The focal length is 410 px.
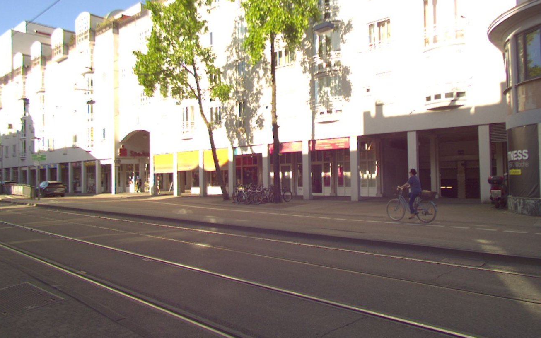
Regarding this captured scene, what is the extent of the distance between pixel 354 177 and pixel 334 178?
4.33 metres

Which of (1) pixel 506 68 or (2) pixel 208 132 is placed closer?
(1) pixel 506 68

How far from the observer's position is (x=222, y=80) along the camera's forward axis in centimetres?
2947

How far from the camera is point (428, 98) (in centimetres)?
2038

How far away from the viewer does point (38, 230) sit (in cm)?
1311

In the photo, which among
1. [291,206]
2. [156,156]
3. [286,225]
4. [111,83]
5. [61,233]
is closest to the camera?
[286,225]

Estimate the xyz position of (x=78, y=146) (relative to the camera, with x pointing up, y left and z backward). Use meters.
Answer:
(2.33, 20.78, -45.01)

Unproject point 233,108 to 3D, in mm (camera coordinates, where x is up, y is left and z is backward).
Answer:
(4110, 2616, -28804)

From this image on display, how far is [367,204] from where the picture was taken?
66.3ft

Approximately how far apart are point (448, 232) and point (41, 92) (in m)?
54.1

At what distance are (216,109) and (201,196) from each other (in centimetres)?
640

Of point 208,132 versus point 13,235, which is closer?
point 13,235

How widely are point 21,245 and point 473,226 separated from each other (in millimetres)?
11669

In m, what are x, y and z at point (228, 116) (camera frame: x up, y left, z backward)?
(3.64, 3.00, -29.15)

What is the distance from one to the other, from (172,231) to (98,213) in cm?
794

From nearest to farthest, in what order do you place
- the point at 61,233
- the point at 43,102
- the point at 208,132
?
the point at 61,233, the point at 208,132, the point at 43,102

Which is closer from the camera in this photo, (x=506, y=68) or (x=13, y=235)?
(x=13, y=235)

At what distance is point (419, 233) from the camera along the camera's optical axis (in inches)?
374

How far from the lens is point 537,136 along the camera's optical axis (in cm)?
1310

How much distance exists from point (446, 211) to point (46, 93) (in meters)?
50.6

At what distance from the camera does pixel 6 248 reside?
982cm

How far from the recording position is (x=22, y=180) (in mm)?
58095

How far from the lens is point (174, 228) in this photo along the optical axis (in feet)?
41.9
